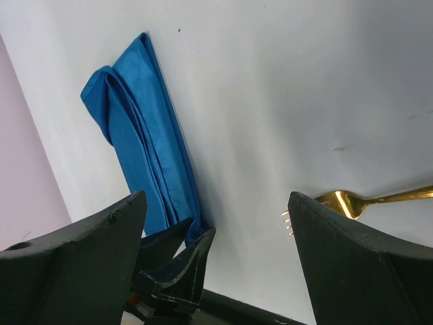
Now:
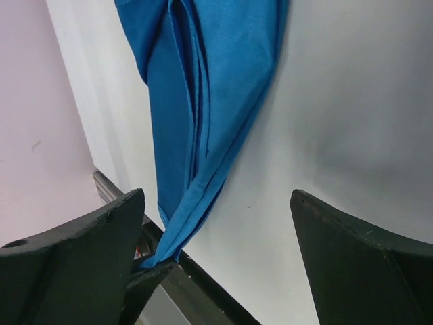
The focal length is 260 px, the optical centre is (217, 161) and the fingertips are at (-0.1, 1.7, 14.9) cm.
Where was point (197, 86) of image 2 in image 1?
[138, 122]
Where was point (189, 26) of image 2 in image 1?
[122, 89]
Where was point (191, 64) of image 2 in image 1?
[130, 110]
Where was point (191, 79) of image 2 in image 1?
[133, 120]
